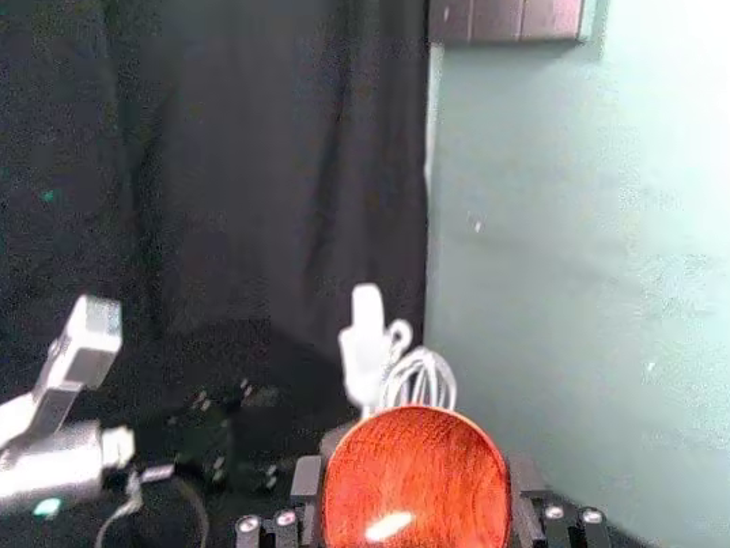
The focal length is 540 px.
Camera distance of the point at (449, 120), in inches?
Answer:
36.2
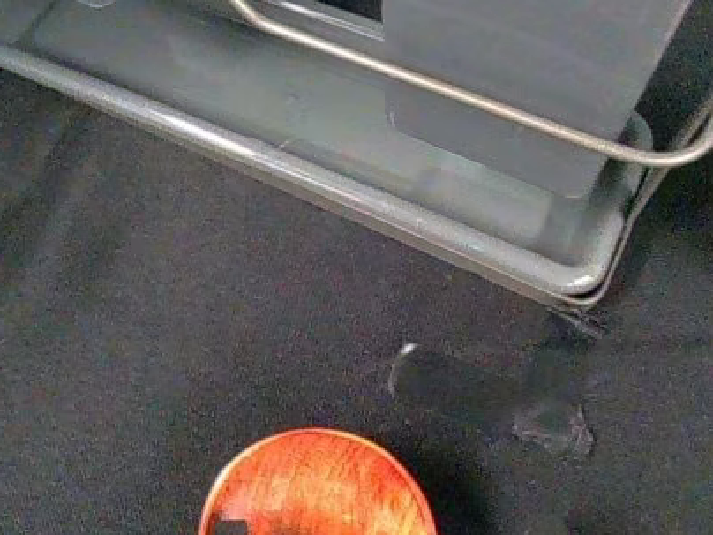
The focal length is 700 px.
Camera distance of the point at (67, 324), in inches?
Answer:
8.9
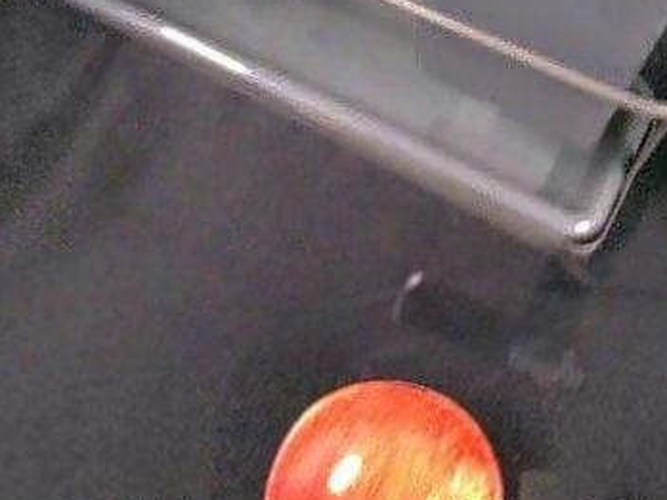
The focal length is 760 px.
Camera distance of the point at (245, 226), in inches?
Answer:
10.1
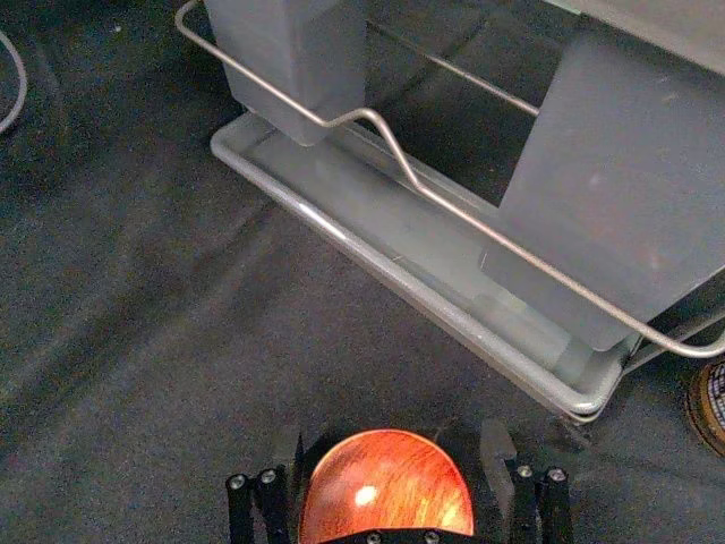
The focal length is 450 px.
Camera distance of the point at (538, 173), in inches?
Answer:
5.2
